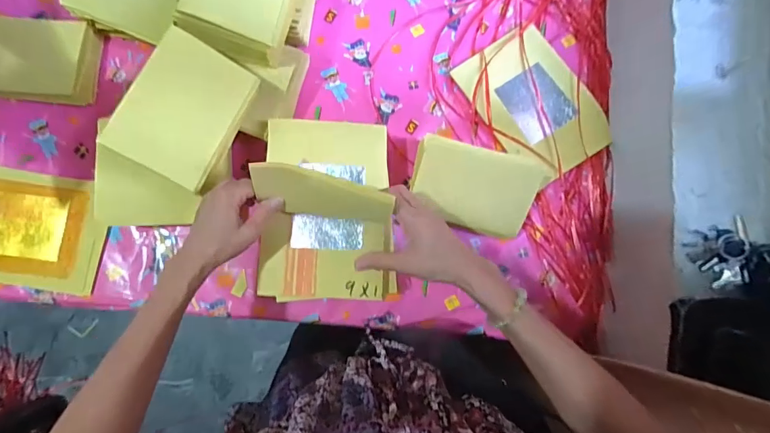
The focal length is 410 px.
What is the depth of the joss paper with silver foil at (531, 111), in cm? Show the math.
Edge pixels: (493, 43), (579, 165)
Physical size ≈ 23.9 cm
Size in pixels = √((579 - 493)² + (165 - 43)²) = 149 px
Distance = focal length × physical size / size in pixels = 410 × 23.9 / 149 = 65.8 cm
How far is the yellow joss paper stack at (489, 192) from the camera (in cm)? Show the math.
Edge pixels: (418, 148), (551, 179)
Physical size ≈ 19.6 cm
Size in pixels = √((551 - 418)² + (179 - 148)²) = 137 px
Distance = focal length × physical size / size in pixels = 410 × 19.6 / 137 = 58.7 cm
